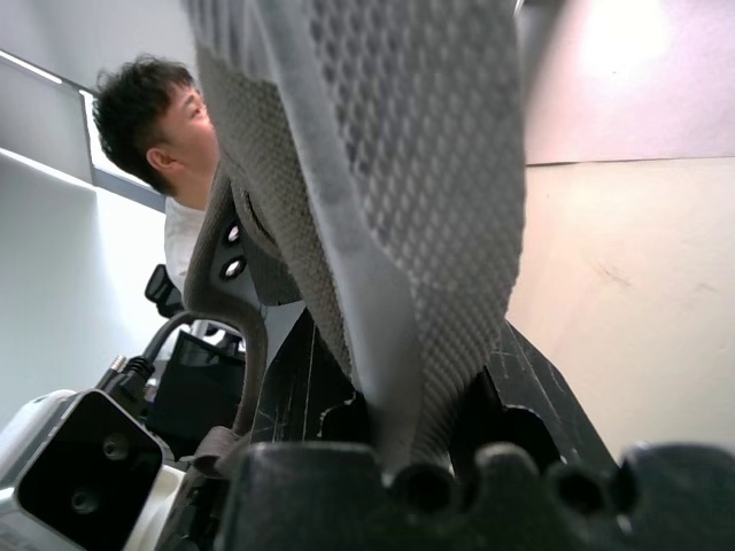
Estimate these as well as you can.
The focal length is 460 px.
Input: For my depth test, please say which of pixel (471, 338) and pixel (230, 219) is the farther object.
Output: Pixel (230, 219) is more distant.
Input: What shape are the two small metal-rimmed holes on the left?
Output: Round
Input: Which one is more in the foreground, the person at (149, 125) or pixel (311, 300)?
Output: Pixel (311, 300), I think.
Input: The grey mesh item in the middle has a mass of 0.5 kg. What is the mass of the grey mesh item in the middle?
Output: 0.5 kg
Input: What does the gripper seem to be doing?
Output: It seems to be gripping a grey mesh item that looks like a shoe.
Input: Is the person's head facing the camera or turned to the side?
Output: The person's head is turned to the side.
